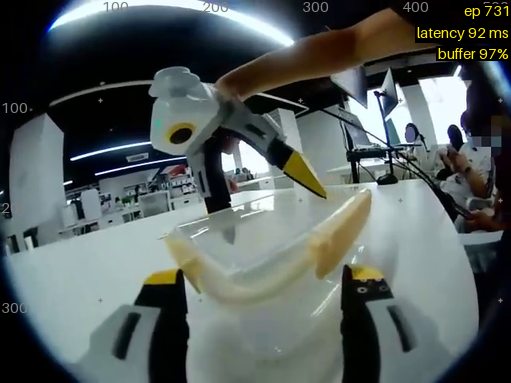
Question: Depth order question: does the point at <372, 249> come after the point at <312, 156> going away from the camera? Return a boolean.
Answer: False

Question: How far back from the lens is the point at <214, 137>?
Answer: Close to 18.4 centimeters.

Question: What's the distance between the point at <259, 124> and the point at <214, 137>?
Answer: Roughly 6.0 centimeters.

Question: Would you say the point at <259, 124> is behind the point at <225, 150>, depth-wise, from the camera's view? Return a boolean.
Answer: False

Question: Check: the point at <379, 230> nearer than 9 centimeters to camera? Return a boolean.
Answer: False

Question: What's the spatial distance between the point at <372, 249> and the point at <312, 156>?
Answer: Looks like 532.6 centimeters.

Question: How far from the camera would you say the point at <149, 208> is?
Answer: Maybe 179.7 centimeters.

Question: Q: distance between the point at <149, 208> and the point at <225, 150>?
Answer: Best guess: 210.6 centimeters.

